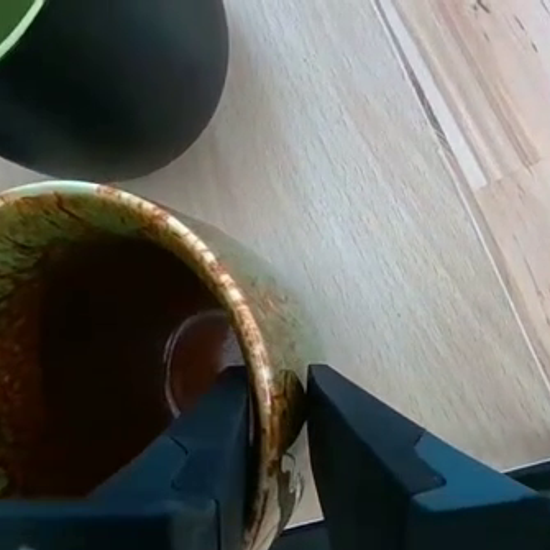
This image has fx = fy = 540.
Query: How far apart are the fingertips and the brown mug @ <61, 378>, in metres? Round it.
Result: 0.07 m
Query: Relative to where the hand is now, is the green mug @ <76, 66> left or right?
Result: left
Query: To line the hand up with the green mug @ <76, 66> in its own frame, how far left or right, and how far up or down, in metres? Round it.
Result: left by 0.05 m, up by 0.06 m
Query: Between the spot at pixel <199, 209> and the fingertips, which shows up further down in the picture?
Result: the fingertips
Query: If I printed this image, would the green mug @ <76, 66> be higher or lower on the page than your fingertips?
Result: higher
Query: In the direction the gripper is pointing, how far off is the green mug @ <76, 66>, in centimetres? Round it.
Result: 6 cm
